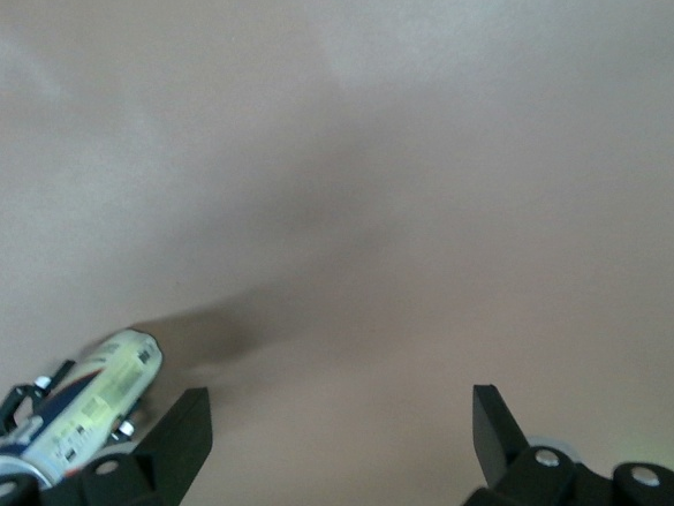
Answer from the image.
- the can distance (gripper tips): 390 mm
